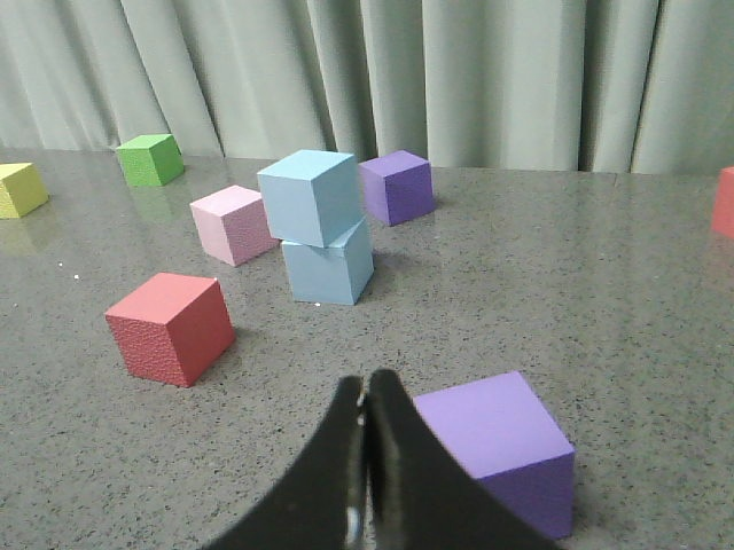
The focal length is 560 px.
the surface at (x=461, y=487) depth from viewpoint = 2.9 inches
front-most of the surface at (x=570, y=260), the surface at (x=72, y=254) = The surface at (x=570, y=260)
distance between the surface at (x=203, y=213) and the surface at (x=72, y=254) = 7.8 inches
the surface at (x=338, y=424) depth from viewpoint = 3.6 inches
the surface at (x=455, y=20) distance from the surface at (x=539, y=432) = 21.9 inches
